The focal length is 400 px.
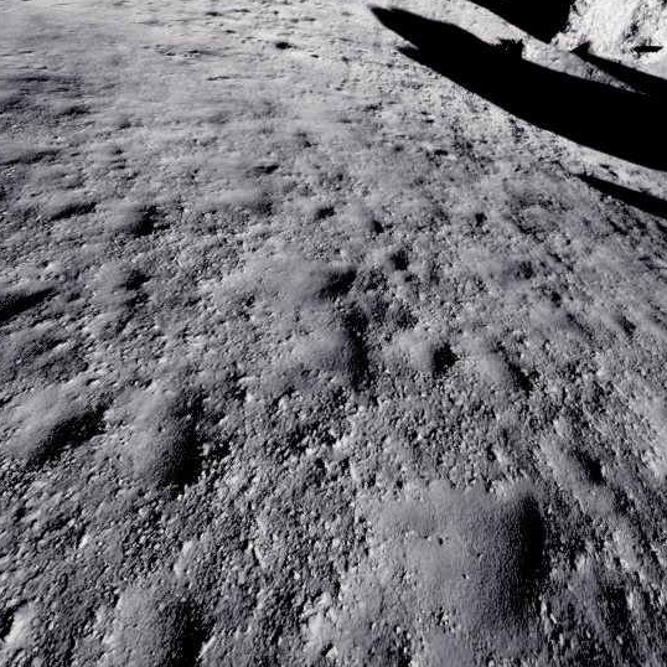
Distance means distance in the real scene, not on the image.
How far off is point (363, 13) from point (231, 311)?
2775 cm

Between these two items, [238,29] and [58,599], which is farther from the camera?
[238,29]

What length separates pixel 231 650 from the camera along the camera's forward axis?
8.23 ft

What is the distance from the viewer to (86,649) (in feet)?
7.96

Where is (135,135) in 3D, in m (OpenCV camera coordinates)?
(-4.06, -4.06, 8.47)

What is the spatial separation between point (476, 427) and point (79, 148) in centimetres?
840

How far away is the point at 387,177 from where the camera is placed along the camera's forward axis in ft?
33.3

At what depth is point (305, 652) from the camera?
2557mm

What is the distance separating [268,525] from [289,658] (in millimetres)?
899

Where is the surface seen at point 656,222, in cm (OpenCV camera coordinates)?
(1087, -371, 1326)

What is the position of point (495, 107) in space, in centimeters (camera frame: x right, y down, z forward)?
(867, -1203, 2154)

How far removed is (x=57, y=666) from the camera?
2.35 metres

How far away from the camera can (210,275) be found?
18.4ft

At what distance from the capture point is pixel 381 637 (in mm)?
2691

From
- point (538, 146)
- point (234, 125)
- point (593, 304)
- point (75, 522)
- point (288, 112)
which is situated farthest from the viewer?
point (538, 146)

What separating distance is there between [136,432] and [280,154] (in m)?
7.85

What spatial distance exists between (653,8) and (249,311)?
44811 millimetres

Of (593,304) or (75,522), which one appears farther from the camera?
(593,304)

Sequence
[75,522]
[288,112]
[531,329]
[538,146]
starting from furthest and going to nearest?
[538,146]
[288,112]
[531,329]
[75,522]

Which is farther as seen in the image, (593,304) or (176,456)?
(593,304)

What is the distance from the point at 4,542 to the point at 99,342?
2082 mm

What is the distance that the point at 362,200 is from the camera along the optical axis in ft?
28.6

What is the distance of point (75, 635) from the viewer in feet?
8.10
